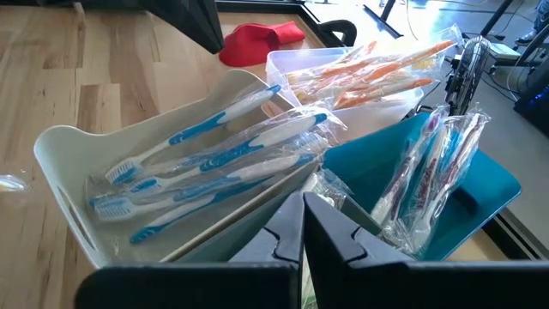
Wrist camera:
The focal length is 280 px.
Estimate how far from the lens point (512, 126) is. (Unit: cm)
about 227.4 centimetres
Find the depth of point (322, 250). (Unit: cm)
about 7.5 centimetres
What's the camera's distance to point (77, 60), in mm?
about 377 millimetres
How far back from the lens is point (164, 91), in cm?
about 36.8 centimetres
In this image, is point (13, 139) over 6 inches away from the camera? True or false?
true
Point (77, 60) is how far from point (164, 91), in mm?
about 132 millimetres
